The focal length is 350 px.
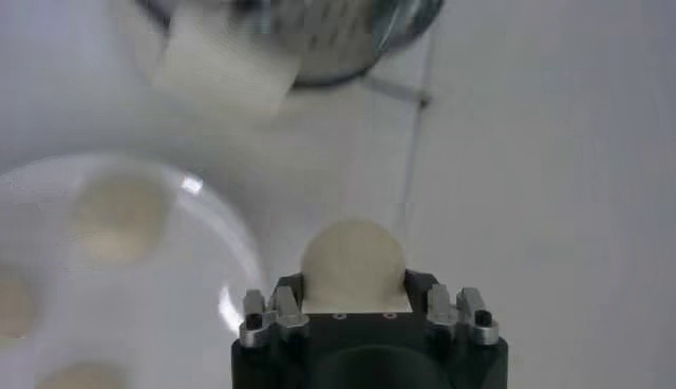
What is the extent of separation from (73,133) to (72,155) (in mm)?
33

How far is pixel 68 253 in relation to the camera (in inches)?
13.18

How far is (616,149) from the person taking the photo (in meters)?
0.837

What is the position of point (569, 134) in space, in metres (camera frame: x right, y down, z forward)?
(0.492, -0.138, 0.750)

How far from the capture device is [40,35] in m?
0.333

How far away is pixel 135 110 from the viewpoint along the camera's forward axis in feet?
1.215

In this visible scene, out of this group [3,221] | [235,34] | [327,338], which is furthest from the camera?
[3,221]

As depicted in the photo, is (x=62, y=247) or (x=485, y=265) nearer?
(x=62, y=247)

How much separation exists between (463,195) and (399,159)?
0.145 meters

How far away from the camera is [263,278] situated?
0.420 m

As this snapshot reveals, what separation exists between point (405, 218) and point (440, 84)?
23.8 centimetres

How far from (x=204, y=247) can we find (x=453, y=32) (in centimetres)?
52.6

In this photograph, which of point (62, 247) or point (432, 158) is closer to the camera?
point (62, 247)

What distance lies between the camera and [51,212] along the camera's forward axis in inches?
12.87

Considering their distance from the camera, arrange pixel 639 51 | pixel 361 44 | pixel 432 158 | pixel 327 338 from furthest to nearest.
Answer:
pixel 639 51, pixel 432 158, pixel 361 44, pixel 327 338

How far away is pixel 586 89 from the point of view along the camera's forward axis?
77.8 cm

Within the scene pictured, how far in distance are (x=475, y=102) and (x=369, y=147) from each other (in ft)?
0.807

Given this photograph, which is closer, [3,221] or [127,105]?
[3,221]

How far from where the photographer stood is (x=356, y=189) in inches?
19.96

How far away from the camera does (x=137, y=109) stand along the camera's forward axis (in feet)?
1.219

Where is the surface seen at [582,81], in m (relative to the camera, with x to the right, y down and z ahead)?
(0.532, -0.258, 0.767)

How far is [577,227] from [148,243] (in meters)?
0.826

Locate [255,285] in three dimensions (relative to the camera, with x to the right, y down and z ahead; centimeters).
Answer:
(-10.1, 10.2, 40.9)
